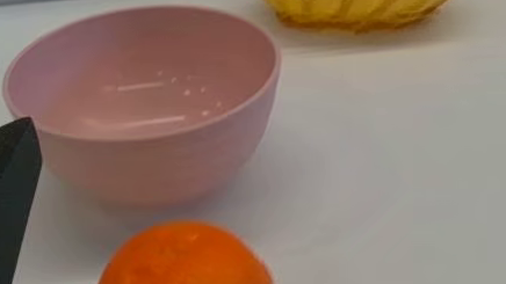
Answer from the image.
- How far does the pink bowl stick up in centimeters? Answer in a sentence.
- The pink bowl stands 7.5 cm high.
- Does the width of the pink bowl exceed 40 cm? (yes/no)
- No.
